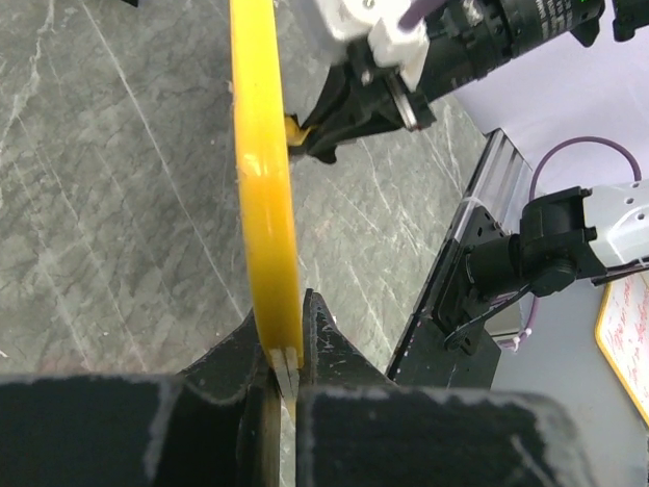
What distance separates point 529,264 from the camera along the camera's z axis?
44.5 centimetres

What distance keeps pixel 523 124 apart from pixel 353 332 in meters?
0.48

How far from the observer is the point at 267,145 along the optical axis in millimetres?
67

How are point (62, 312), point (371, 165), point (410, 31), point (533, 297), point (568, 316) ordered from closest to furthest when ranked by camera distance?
point (410, 31), point (62, 312), point (371, 165), point (533, 297), point (568, 316)

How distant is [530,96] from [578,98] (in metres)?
0.06

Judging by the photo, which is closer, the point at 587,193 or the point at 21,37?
the point at 21,37

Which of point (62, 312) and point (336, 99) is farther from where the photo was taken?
point (336, 99)

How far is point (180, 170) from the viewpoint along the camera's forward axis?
343 millimetres

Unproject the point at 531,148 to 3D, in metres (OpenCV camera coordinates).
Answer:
(0.328, -0.150, 0.713)

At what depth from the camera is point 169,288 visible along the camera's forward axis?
311mm

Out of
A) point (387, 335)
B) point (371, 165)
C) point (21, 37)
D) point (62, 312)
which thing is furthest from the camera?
point (371, 165)

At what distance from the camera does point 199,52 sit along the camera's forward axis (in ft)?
1.28

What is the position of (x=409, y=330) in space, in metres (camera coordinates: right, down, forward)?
(0.084, 0.087, 0.449)

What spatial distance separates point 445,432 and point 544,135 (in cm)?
75.7

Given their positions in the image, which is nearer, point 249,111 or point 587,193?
point 249,111

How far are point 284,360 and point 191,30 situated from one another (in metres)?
0.39

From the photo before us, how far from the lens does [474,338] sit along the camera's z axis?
498 mm

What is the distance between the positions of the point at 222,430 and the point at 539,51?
27.69 inches

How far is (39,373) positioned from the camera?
0.25 meters

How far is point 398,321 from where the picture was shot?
442 mm

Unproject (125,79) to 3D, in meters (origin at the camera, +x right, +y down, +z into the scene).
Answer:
(-0.151, -0.124, 0.337)

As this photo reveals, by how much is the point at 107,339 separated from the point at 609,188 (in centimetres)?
43.5

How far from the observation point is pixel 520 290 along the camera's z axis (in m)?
0.47
